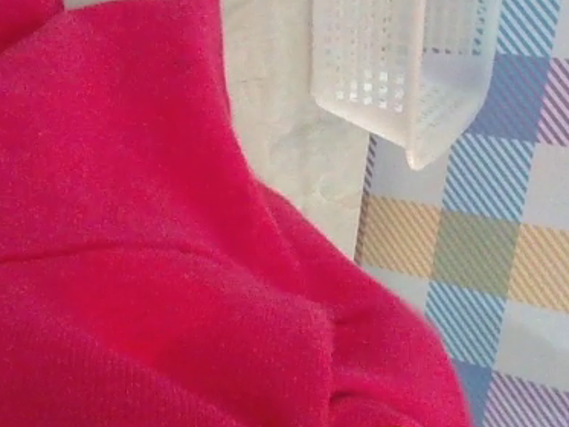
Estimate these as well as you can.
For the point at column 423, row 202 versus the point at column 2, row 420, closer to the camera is the point at column 2, row 420.
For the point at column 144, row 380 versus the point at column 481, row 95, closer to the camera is the point at column 144, row 380.
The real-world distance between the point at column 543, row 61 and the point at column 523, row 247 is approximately 19.8 cm.
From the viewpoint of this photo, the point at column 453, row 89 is 62.2 cm away.
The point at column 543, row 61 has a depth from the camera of 61.2 cm.
